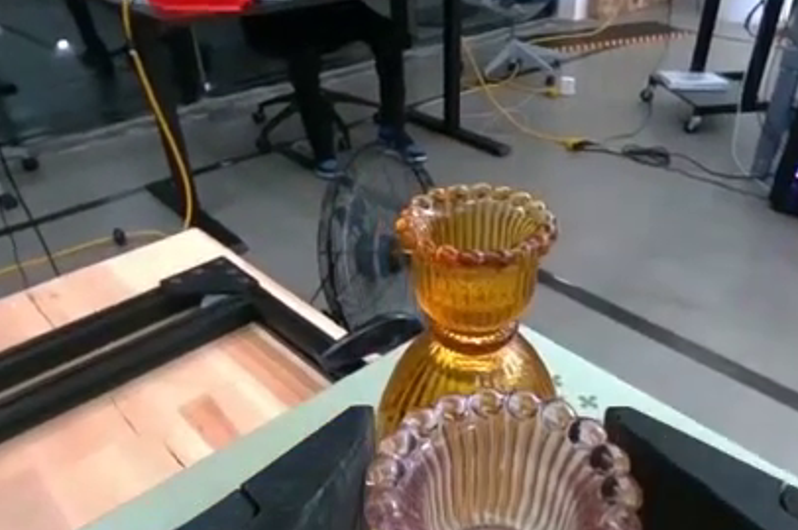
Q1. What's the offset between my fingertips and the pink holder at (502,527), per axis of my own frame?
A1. left: 1 millimetre, down: 9 millimetres, back: 14 millimetres

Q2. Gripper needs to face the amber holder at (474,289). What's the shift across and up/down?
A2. left: 3 millimetres, up: 11 millimetres

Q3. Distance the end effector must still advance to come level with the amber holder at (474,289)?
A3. about 44 millimetres

